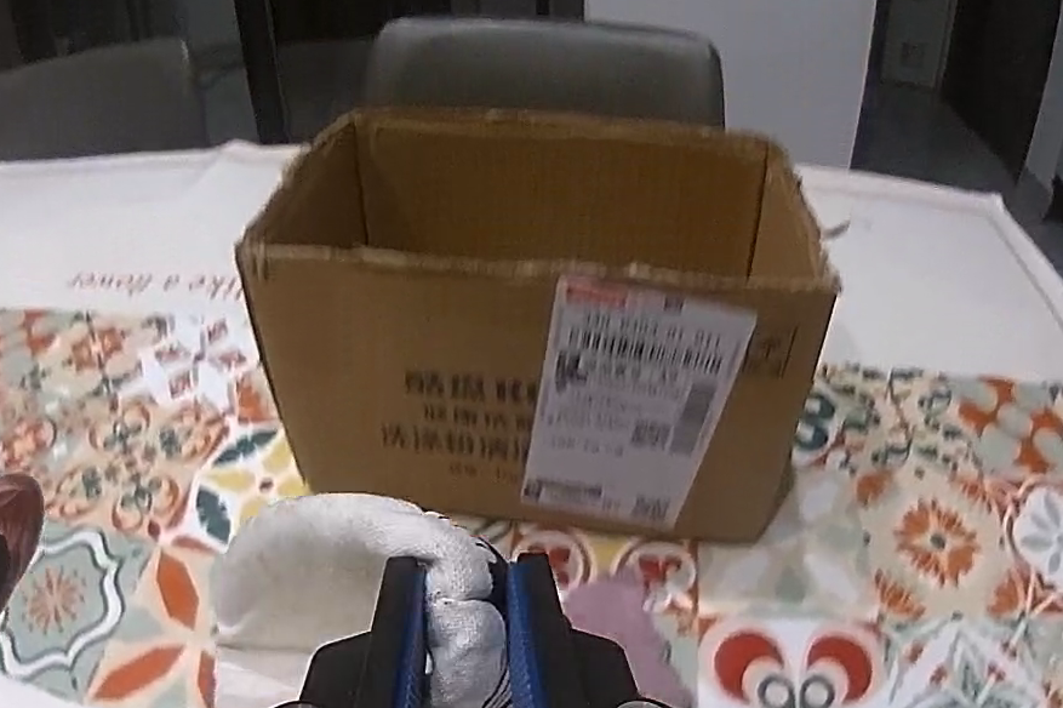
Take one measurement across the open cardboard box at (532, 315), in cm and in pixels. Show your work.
Real size: about 20.7 cm
Opposite edges: (511, 519), (554, 110)
Size in the image = sqrt((554 - 511)^2 + (519 - 110)^2) = 411 px
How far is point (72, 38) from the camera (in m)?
1.62
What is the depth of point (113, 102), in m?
0.78
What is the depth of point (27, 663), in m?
0.31
